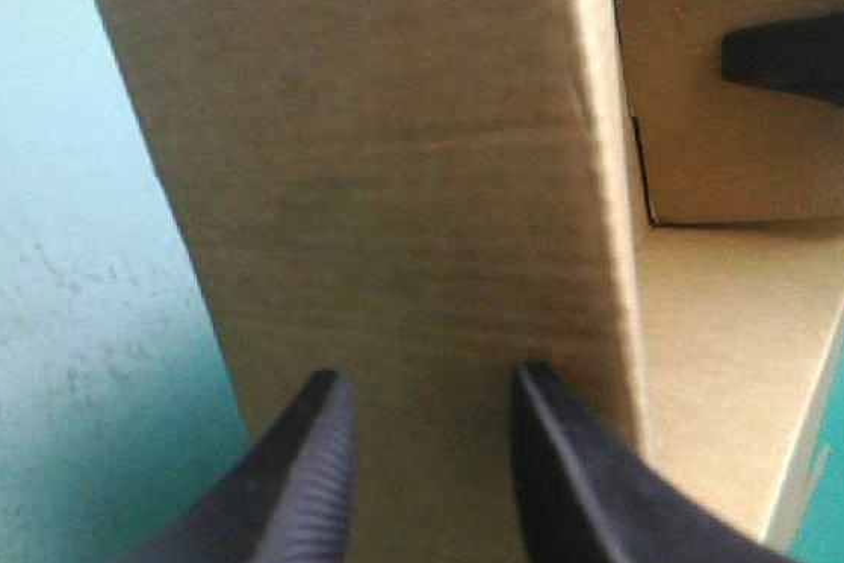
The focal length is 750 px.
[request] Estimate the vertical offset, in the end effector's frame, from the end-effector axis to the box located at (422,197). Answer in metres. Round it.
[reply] 0.03 up
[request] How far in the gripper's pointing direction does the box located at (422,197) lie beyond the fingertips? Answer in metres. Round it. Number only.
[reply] 0.01
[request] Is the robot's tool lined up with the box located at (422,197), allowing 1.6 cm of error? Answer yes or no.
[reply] no
